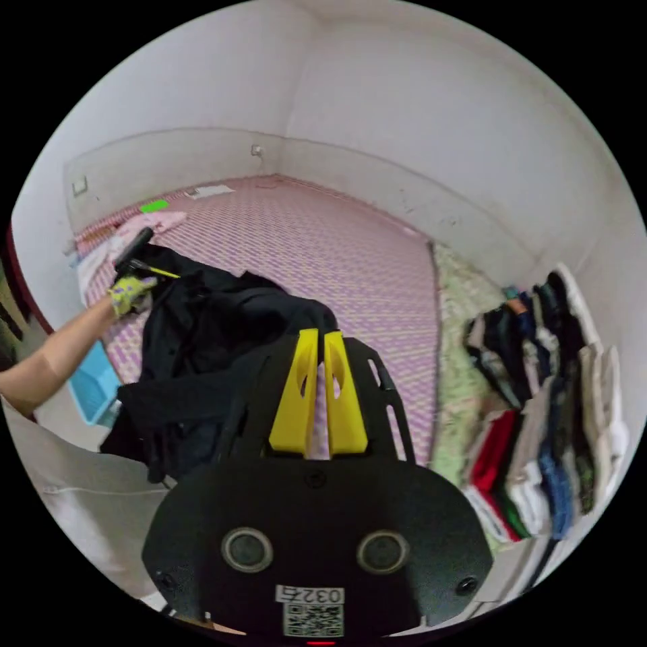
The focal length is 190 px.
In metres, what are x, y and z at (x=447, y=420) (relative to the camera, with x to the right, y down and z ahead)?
(0.354, 0.256, 0.435)

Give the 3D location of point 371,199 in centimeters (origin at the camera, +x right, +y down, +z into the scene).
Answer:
(45.8, -121.6, 149.8)

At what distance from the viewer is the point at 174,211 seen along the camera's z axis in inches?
32.34

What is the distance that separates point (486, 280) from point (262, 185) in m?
2.225

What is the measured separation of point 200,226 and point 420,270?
1.259 m

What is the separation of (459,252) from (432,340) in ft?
4.333

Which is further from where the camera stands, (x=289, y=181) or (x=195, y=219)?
(x=289, y=181)

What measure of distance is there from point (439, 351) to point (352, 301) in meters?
0.375

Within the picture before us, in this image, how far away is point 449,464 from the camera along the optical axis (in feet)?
1.136

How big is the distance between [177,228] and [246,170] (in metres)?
1.182

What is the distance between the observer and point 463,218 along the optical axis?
1179mm

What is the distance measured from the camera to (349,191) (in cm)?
153.2

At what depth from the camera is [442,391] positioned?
501 mm

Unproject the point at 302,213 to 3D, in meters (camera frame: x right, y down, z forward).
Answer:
(-0.136, -0.764, 1.112)

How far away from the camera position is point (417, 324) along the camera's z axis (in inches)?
27.54

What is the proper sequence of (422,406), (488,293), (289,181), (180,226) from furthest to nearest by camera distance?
(289,181) > (488,293) > (180,226) > (422,406)

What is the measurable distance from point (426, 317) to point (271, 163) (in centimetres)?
209.3

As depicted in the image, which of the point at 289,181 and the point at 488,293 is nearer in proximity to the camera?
the point at 488,293

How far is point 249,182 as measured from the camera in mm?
1423

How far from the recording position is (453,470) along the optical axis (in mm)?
332

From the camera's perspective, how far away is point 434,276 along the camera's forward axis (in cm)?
104.5

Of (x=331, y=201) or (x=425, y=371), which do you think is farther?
(x=331, y=201)

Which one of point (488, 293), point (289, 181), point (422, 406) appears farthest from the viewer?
point (289, 181)
